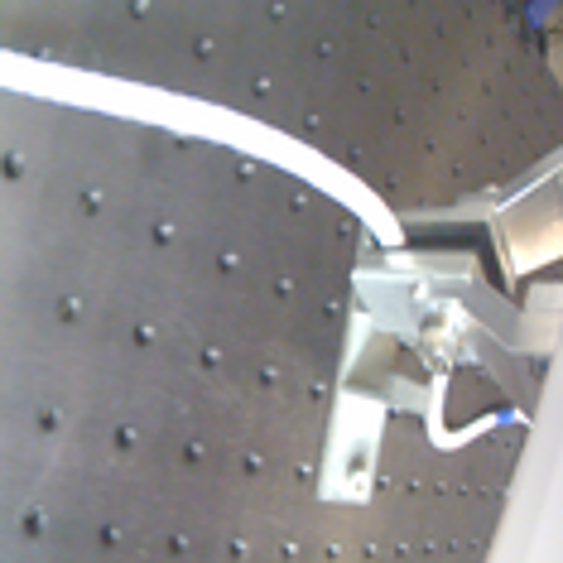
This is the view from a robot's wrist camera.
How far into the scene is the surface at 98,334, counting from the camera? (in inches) Maybe 5.7 in.
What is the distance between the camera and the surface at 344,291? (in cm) It's 20.5 cm away.
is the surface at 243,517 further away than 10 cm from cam yes
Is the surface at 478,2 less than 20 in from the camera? yes
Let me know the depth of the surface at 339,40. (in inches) I'd say 8.0 in.
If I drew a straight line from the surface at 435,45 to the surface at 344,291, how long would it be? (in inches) ~4.6 in
